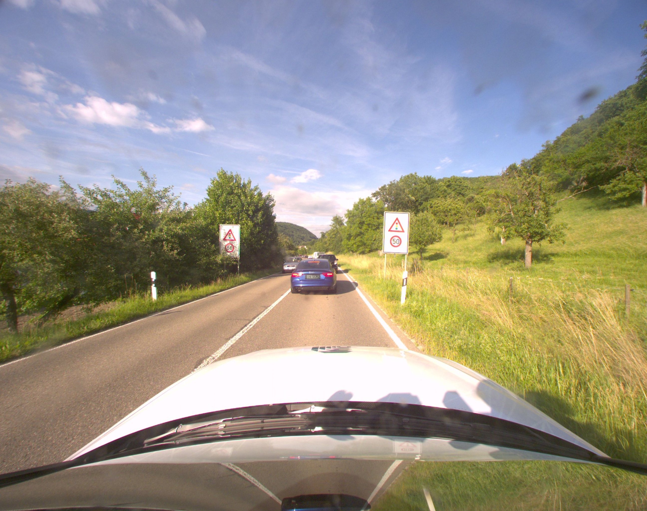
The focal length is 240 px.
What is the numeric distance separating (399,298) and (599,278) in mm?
8446

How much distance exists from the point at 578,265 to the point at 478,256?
776cm

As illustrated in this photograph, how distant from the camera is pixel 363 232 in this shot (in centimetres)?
4933

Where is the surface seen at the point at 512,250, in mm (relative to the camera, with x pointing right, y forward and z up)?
(14497, 19067, 314)

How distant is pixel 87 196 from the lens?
10.6 meters

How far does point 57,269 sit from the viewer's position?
7542 mm

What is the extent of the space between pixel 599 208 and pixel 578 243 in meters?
20.4

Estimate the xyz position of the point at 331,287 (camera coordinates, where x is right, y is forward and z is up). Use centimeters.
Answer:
(12, 893, -123)

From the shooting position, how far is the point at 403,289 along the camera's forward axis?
8989mm

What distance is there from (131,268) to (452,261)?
22.8 metres

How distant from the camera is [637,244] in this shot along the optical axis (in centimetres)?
1149

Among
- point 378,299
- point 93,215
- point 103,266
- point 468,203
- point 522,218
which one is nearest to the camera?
point 378,299

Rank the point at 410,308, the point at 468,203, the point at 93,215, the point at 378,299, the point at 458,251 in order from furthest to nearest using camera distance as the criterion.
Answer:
the point at 468,203 > the point at 458,251 > the point at 93,215 > the point at 378,299 > the point at 410,308

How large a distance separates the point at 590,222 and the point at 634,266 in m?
16.2

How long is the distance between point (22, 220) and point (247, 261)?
39.0 feet

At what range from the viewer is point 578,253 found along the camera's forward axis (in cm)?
1389

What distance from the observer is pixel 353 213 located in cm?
4845

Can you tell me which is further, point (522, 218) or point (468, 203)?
point (468, 203)

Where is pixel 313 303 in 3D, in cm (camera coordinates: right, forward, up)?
(-47, 762, -154)

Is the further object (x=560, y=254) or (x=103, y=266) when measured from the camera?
(x=560, y=254)

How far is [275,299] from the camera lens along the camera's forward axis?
328 inches

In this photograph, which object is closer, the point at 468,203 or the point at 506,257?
the point at 506,257

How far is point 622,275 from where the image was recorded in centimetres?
949
